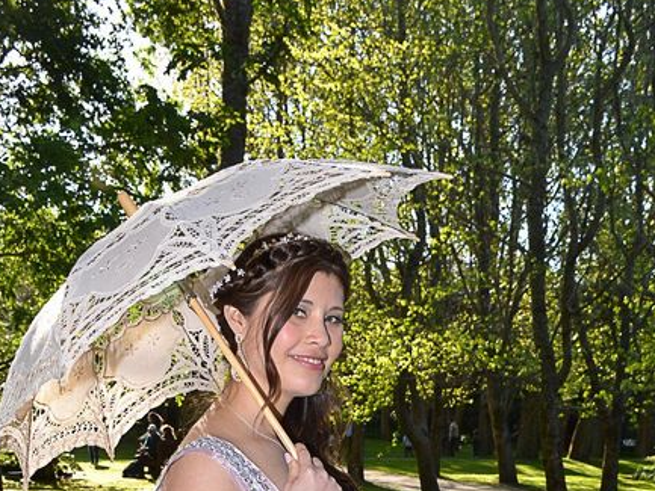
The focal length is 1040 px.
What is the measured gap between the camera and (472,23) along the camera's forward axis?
20843mm

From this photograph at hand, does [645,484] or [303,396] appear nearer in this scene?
[303,396]

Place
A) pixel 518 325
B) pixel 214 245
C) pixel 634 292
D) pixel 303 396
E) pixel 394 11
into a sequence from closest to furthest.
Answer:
pixel 214 245, pixel 303 396, pixel 634 292, pixel 394 11, pixel 518 325

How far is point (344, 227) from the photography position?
3.94m

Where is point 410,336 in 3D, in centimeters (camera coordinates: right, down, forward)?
(175, 191, 2178)

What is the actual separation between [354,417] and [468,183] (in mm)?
5788

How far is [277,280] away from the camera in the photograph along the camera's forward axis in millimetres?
3235

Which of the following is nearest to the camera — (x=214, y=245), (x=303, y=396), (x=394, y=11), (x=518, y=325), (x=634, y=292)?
(x=214, y=245)

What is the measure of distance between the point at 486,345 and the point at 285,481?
1666 centimetres

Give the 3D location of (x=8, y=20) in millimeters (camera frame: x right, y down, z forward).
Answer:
(-5592, -3945, 18648)

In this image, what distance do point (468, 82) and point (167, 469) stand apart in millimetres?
21505

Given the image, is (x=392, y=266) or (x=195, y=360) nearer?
(x=195, y=360)

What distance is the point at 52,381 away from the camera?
3272mm

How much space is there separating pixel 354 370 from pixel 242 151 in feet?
29.4

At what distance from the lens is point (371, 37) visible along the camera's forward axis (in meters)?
23.1

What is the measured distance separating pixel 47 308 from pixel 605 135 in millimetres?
17313

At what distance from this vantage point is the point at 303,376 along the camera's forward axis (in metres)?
3.18

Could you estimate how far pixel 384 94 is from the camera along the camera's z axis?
22.4m

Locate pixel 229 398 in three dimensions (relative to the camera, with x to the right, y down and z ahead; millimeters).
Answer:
(-310, 481, 3269)

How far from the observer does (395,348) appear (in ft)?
68.5

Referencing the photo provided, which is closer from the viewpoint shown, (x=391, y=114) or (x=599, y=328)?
(x=391, y=114)

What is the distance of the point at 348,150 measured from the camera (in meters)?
22.0

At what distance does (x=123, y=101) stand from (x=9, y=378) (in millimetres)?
15225
